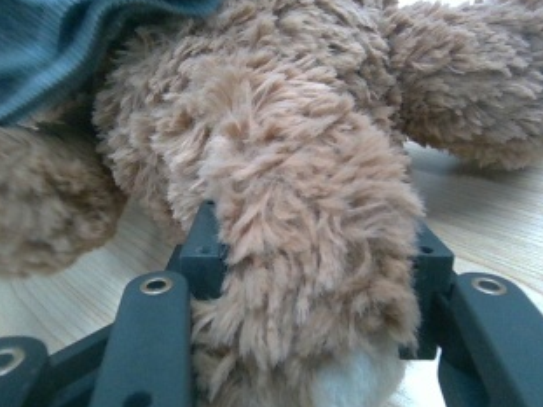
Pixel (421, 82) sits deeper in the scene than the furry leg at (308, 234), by 44 mm.
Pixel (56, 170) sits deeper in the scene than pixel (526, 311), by 72 mm.
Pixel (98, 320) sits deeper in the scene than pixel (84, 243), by 33 mm.
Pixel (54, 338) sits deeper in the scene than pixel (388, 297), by 113 mm.
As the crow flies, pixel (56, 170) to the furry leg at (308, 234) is 108 mm.
